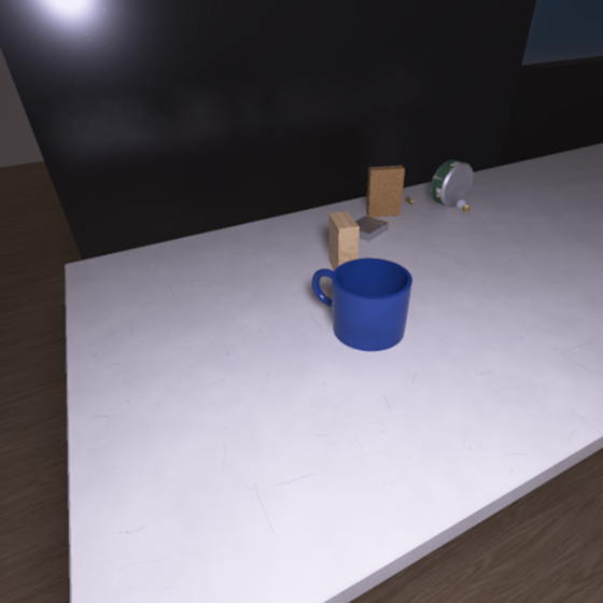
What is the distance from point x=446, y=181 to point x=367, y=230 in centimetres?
~19.7 cm
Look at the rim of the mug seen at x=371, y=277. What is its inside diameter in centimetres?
~8.2 cm
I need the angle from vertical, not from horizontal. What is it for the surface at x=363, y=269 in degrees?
~0°
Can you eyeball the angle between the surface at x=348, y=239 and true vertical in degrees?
~0°
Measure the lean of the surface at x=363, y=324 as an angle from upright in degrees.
~1°
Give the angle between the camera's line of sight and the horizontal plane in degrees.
~34°
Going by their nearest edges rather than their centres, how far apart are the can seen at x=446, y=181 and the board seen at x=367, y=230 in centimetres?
~13.5 cm
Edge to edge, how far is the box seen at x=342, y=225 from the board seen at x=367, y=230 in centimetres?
~7.4 cm
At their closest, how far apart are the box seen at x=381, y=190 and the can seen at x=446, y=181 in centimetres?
~6.6 cm
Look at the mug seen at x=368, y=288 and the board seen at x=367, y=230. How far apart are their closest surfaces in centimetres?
~19.6 cm
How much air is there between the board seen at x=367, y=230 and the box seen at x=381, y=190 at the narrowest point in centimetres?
~2.5 cm
